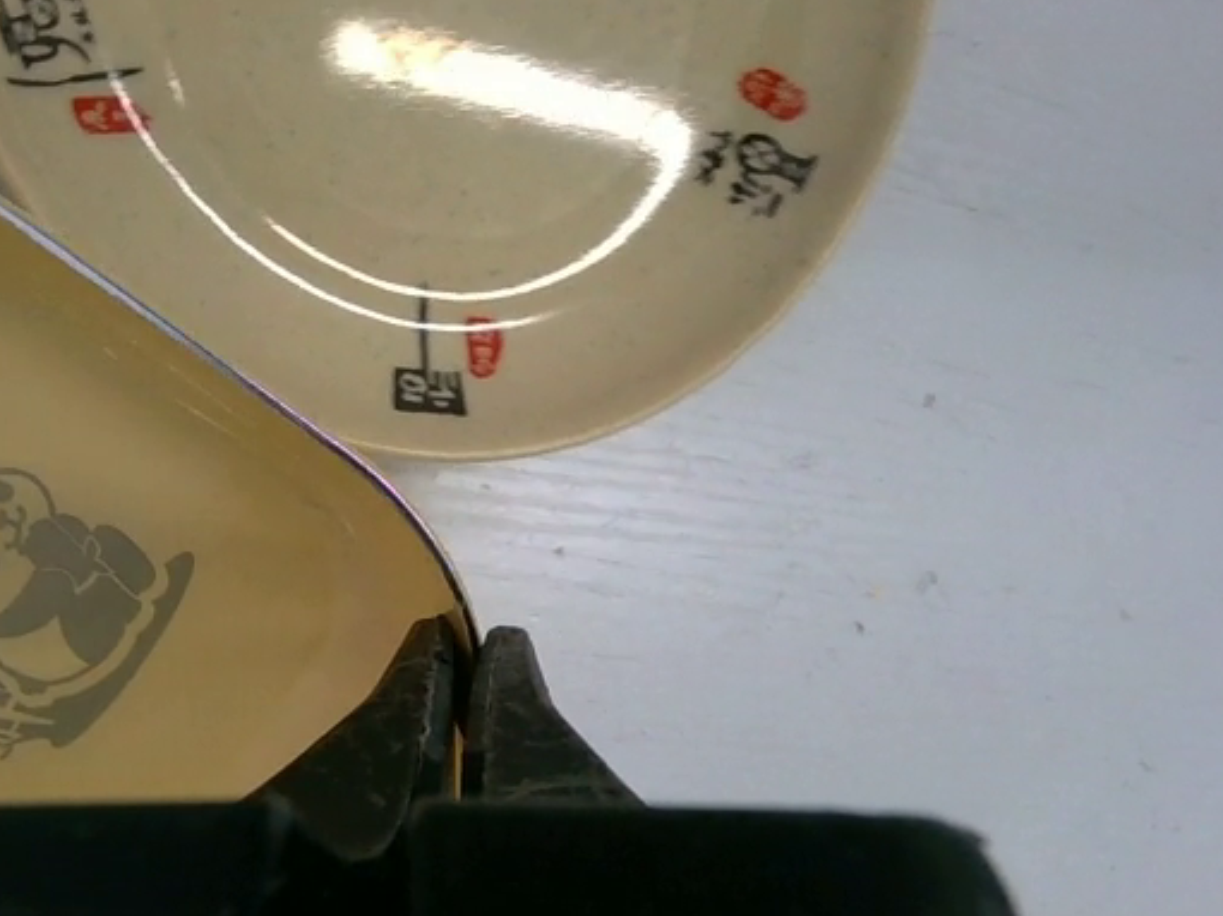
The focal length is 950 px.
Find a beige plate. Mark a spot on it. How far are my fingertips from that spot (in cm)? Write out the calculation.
Where the fingertips would meet: at (478, 647), depth ≈ 14.9 cm
Beige plate: at (473, 202), depth ≈ 16.1 cm
Forward = object depth - fingertip depth = 16.1 - 14.9 = 1.2 cm
Right of the fingertips ≈ -0.1 cm
Down from the fingertips ≈ -7.5 cm
Total distance = √(forward² + right² + down²) = √(1.2² + (-0.1)² + (-7.5)²) = 7.6 cm
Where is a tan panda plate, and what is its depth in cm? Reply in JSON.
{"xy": [68, 569], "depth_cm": 16.1}
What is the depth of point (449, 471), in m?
0.182
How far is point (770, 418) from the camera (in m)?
0.196
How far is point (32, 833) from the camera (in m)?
0.034
